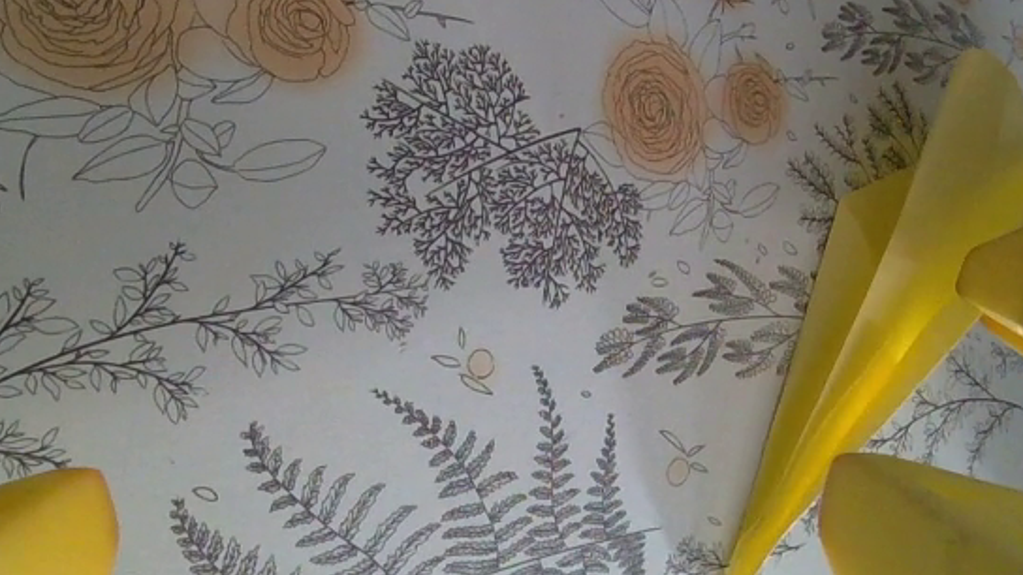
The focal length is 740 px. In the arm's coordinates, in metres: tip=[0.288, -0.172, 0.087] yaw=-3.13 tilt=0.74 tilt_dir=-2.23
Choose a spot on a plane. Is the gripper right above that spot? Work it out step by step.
Plane: at (897, 324)
Where the gripper would land: (296, 423)
Offset right in the image ≈ 0.197 m
Offset up in the image ≈ 0.017 m
Image right, in the arm's axes = (cos(yaw), sin(yaw)) = (cos(-3.13), sin(-3.13)) = (-1.000, -0.012)
Image up, in the arm's axes = (-sin(yaw), cos(yaw)) = (0.012, -1.000)
Move = offset right * image right + offset up * image up = 0.197 * (-1.000, -0.012) + 0.017 * (0.012, -1.000) = (-0.197, -0.019) m
New position = tip + move = (0.288, -0.172) + (-0.197, -0.019) = (0.091, -0.191) m
Length of the move = sqrt((-0.197)^2 + (-0.019)^2) = 0.198 m
Lined up (within 0.02 m)? 0.198 >= 0.02, so no
